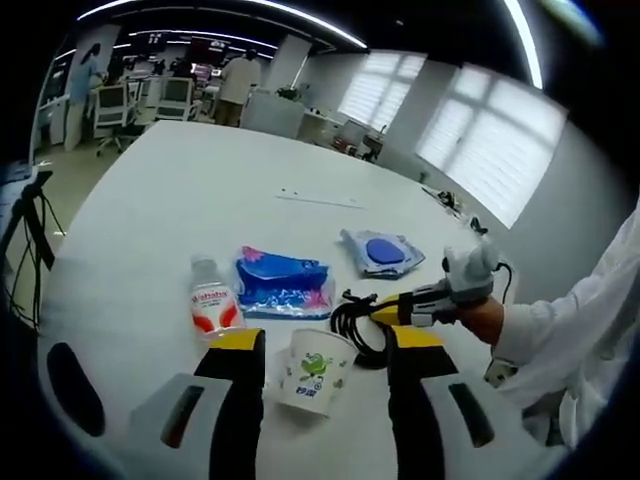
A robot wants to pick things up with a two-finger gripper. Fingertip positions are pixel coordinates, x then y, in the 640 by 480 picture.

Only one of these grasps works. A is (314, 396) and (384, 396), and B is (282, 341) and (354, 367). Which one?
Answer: B

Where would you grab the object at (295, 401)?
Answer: [[278, 358], [354, 376]]

